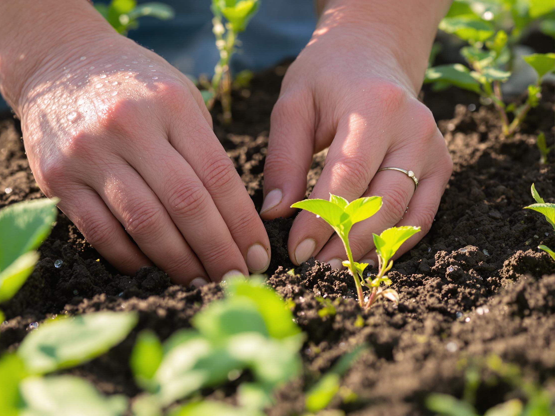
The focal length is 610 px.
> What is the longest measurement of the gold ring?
0.021 m
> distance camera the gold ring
0.327 m
